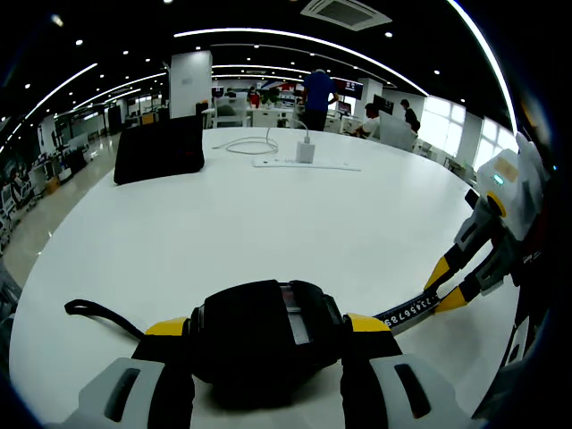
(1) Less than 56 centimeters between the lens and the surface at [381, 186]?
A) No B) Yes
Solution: B
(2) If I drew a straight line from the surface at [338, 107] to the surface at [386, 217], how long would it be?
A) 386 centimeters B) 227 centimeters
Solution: A
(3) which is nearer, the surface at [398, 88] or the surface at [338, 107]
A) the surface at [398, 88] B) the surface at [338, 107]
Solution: B
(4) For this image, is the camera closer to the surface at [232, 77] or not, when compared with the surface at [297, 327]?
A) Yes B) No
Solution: B
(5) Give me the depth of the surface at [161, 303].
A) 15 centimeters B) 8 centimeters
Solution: A
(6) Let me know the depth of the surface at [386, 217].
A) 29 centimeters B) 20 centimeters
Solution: A
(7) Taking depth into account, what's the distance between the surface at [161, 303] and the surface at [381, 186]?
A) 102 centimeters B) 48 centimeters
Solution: B
